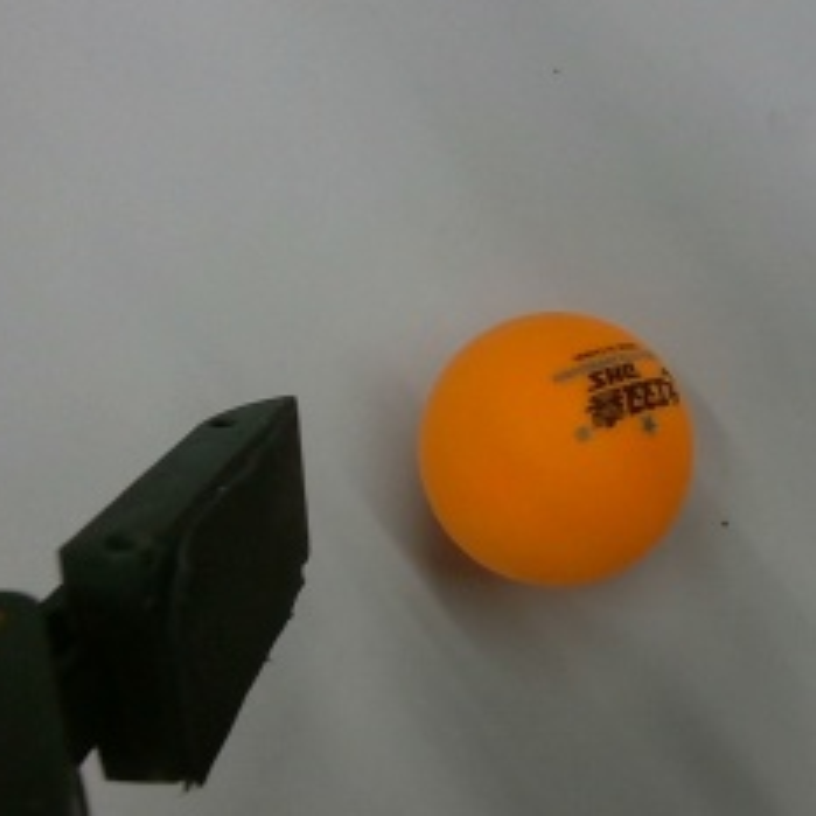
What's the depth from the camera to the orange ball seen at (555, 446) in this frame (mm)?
95 mm

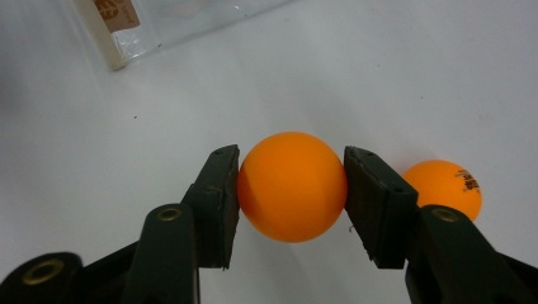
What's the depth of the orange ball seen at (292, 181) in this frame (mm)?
78 mm

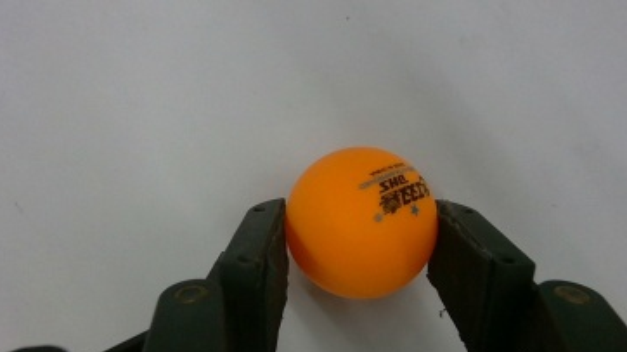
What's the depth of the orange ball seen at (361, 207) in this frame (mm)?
71 mm

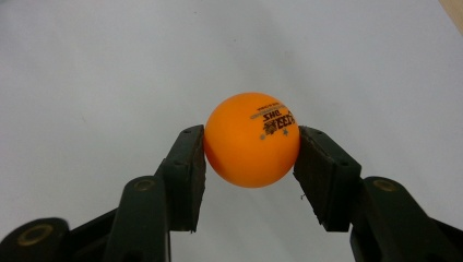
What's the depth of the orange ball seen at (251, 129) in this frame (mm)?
73 mm

